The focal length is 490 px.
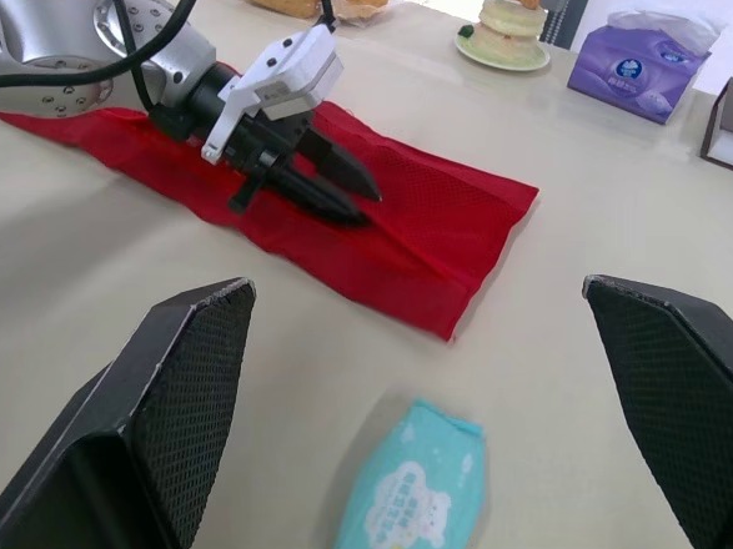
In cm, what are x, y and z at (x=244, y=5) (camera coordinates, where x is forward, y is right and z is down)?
(61.0, -15.6, -34.4)

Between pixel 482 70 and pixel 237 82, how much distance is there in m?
0.37

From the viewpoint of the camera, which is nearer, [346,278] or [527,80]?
[346,278]

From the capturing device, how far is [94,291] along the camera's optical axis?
0.941 feet

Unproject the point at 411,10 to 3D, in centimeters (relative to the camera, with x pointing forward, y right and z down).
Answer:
(66.1, 6.3, -36.6)

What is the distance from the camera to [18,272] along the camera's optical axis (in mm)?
291

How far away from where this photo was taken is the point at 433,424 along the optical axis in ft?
0.75

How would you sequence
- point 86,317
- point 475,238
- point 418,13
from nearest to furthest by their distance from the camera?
1. point 86,317
2. point 475,238
3. point 418,13

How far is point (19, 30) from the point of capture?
243 millimetres

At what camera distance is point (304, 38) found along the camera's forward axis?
10.30 inches

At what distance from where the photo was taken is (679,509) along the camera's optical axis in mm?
72

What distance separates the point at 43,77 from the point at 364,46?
396mm

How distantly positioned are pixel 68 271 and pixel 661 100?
1.844 feet

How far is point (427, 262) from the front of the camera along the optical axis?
31.2 cm

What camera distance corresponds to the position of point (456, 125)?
0.46 m

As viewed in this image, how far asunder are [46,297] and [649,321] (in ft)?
1.01

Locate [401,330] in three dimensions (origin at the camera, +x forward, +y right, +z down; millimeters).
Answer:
(288, 21, 32)

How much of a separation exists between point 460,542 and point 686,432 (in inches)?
6.24

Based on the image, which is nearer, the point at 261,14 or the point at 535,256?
the point at 535,256

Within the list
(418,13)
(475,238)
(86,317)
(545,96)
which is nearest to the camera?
(86,317)

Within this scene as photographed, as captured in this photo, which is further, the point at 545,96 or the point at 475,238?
the point at 545,96

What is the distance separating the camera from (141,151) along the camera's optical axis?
366 millimetres

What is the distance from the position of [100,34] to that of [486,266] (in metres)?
0.27
